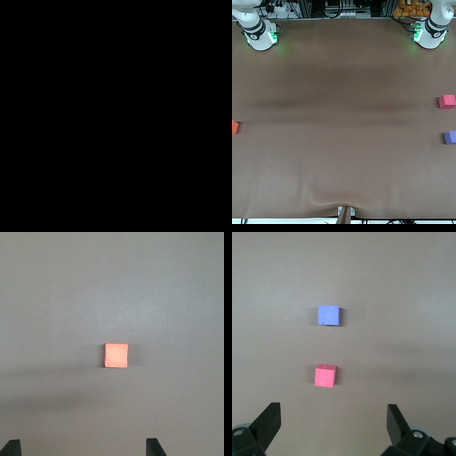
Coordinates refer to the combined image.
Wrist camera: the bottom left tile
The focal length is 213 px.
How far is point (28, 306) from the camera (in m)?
0.613
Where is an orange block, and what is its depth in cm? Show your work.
Position in the image: (115, 355)
Edge pixels: (104, 355), (128, 356)
Size in pixels = sqrt((128 - 104)^2 + (356 - 355)^2) = 24 px
Real size ≈ 6.4 cm
Depth = focal length * real size / size in pixels = 213 * 6.4 / 24 = 56.8 cm
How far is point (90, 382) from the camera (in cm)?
64.4
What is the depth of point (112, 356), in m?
0.593
